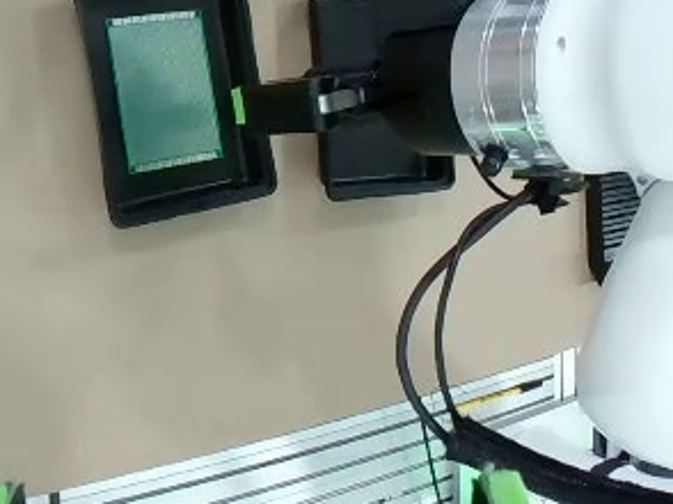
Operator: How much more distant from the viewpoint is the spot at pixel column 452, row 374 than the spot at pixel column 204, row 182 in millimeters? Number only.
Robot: 162
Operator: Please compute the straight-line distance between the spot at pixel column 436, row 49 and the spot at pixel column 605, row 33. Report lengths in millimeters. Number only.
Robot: 94
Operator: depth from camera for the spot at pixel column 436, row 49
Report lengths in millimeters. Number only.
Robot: 385
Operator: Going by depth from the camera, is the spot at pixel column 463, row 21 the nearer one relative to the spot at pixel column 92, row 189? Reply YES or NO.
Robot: YES
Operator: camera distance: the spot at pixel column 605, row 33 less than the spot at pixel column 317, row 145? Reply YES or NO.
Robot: YES
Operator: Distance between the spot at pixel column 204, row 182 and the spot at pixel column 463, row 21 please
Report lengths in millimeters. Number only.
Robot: 325
